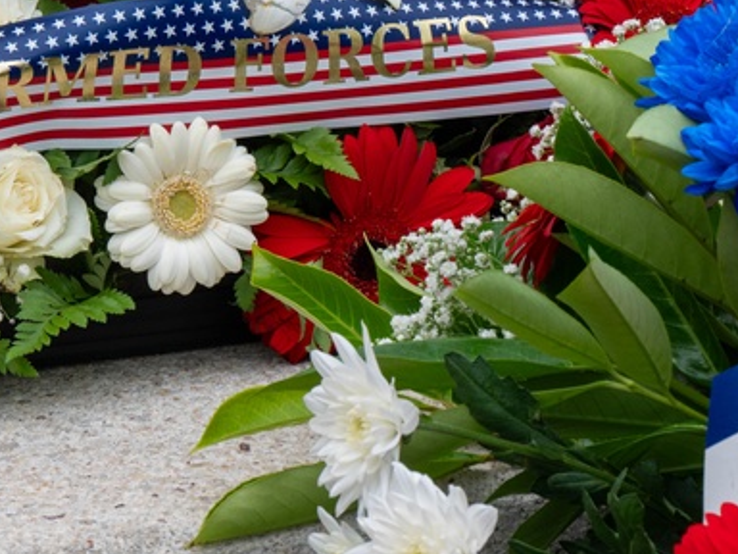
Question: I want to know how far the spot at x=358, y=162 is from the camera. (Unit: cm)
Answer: The spot at x=358, y=162 has a depth from the camera of 134.5 cm.

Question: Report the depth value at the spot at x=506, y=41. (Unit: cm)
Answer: From the lens, the spot at x=506, y=41 is about 137.6 cm away.

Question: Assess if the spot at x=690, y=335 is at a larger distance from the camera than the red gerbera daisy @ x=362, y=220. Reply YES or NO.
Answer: NO

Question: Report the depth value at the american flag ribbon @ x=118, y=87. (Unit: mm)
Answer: From where the picture was taken, the american flag ribbon @ x=118, y=87 is about 1323 mm away.

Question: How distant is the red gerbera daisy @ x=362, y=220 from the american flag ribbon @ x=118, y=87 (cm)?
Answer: Straight-line distance, the american flag ribbon @ x=118, y=87 to the red gerbera daisy @ x=362, y=220: 13.3 cm.

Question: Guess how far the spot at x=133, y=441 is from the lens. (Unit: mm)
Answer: Along the camera's viewing axis, the spot at x=133, y=441 is 1273 mm out.

